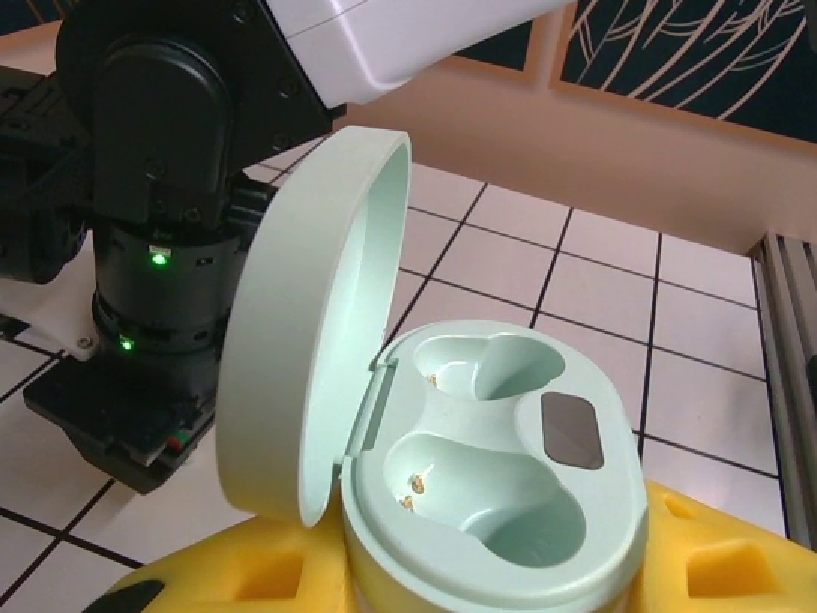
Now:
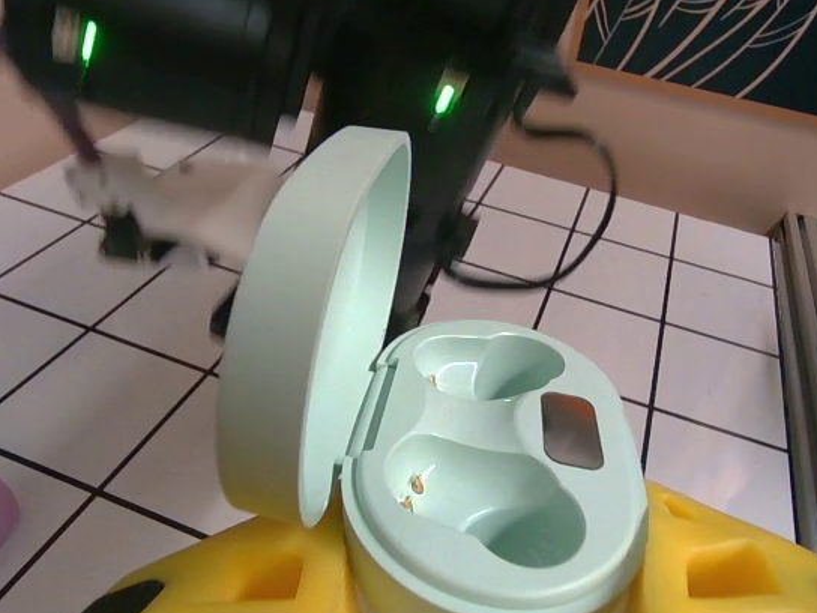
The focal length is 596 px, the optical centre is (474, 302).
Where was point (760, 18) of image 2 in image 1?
[742, 42]
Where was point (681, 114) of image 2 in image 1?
[663, 135]
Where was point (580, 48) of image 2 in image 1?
[563, 68]
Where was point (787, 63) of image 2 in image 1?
[768, 87]
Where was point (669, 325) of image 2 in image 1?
[656, 347]
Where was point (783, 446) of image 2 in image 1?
[774, 473]
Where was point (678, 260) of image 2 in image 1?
[662, 281]
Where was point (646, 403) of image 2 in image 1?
[637, 428]
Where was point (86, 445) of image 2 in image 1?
[49, 481]
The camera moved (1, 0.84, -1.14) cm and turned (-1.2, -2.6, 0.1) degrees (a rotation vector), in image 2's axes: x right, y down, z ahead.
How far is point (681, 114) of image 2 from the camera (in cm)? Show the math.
Same point in image 1: (663, 135)
Lens distortion: small
Without the rotation = (663, 135) rotated by (1.2, 2.6, -0.1) degrees = (694, 118)
Disparity in x = 694 - 681 = 13 px
Pixels from centre = 694 - 474 = 220 px
Depth = (focal length * move right - pixels from centre * move ahead) / disparity = (596 * 1 - 220 * (-1.14)) / 13 = (596 - (-250.8)) / 13 = 846.8 / 13 = 65.1 cm
